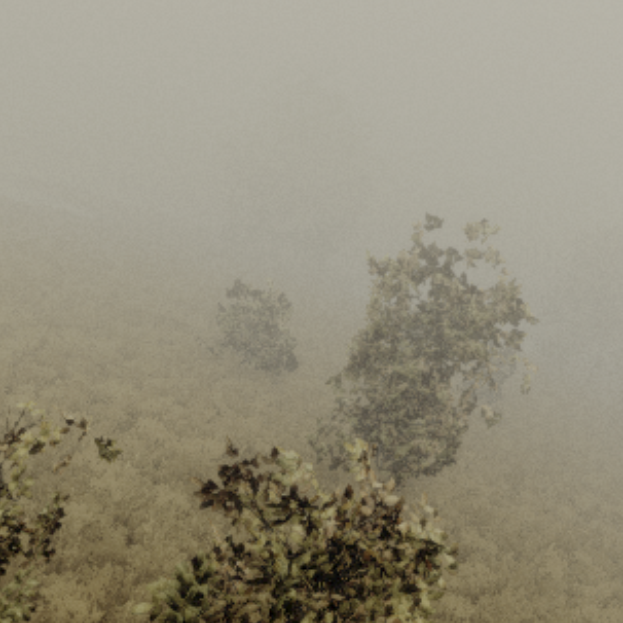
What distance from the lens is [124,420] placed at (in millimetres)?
16818

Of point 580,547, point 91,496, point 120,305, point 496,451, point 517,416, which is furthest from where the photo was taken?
point 517,416

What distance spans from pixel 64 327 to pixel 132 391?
5259mm

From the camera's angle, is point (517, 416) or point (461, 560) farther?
point (517, 416)

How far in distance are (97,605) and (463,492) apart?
10.2 meters

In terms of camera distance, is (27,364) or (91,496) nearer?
(91,496)

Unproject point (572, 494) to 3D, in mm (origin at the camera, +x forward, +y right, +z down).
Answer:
(21002, 8476, 5792)

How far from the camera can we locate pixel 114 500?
12.6 metres

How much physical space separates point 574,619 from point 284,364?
42.5 feet

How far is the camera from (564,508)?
60.5ft

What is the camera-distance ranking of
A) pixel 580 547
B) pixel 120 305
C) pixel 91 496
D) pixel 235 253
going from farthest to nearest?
pixel 235 253 → pixel 120 305 → pixel 580 547 → pixel 91 496

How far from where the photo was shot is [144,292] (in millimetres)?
30606

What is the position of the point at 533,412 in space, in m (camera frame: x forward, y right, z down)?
(31.32, 10.84, 4.77)

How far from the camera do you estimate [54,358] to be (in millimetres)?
17944

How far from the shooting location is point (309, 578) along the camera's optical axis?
7.11 metres

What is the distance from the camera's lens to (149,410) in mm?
17225

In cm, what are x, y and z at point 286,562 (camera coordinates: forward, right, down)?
(697, -15, 236)

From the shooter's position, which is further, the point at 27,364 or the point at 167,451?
the point at 27,364

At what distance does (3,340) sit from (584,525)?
16.5 meters

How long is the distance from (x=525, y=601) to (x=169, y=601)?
8.26m
